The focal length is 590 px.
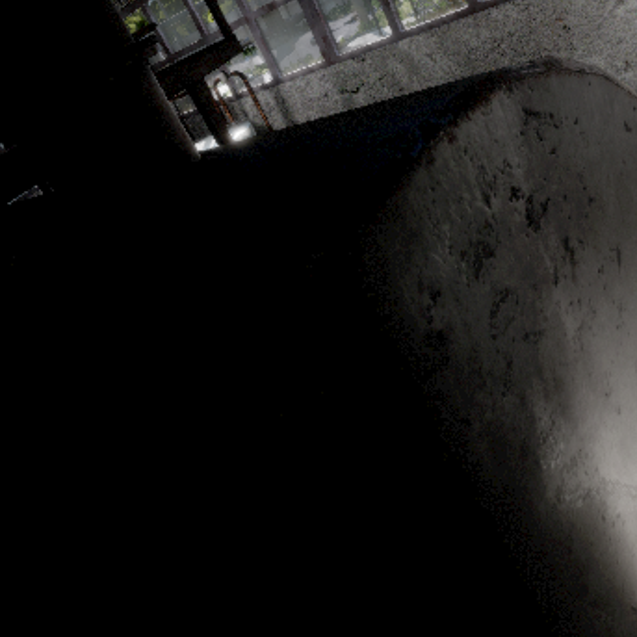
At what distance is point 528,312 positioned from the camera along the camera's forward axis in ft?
5.86

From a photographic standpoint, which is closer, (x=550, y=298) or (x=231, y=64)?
(x=550, y=298)

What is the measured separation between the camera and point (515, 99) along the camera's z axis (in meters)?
1.67

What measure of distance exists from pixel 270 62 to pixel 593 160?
31.8 ft

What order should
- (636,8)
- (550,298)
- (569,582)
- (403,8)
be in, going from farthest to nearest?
(403,8) → (636,8) → (569,582) → (550,298)

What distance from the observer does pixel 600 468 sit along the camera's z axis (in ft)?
7.29

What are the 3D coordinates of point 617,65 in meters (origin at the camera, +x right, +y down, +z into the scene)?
(3.66, -3.12, 7.37)

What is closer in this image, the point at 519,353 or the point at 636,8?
the point at 519,353

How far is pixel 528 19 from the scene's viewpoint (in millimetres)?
7588

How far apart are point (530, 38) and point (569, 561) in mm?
7459

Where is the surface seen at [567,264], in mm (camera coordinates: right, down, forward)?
(798, -179, 1953)

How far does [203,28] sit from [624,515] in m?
11.2

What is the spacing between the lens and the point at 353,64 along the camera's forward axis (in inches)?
376

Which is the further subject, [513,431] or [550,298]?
[550,298]

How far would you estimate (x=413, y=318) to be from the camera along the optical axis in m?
1.40

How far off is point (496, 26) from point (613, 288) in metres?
6.91

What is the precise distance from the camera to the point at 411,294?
4.56 ft

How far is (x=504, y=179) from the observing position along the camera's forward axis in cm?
165

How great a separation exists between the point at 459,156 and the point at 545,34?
24.1 ft

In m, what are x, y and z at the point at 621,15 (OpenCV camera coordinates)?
(3.52, -3.55, 6.98)

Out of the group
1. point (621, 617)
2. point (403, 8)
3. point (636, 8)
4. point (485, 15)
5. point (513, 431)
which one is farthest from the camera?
point (403, 8)

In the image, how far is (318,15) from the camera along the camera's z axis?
937 centimetres

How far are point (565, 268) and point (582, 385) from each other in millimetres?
421
